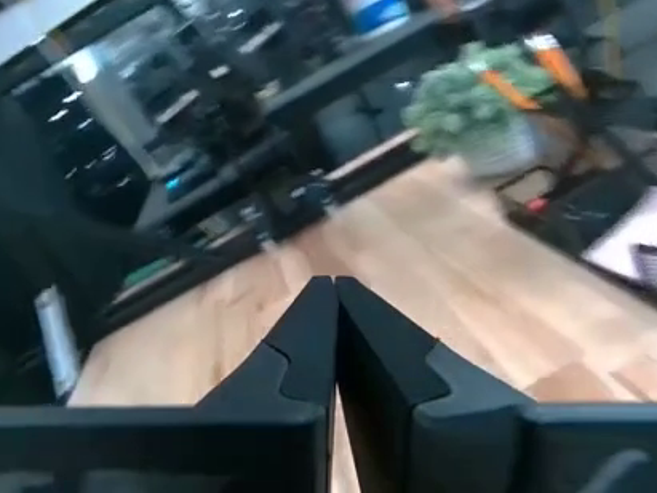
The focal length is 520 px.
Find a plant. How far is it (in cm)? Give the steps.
Position in the image: (461, 116)
Endpoints: (438, 68), (506, 136)
Apparent span = √((506 − 438)² + (136 − 68)²) = 96 px
True span ≈ 10.3 cm
Distance = focal length × true span / apparent span = 520 × 10.3 / 96 = 55.8 cm
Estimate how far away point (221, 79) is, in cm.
57.9
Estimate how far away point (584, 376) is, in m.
0.306
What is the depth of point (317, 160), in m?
1.087
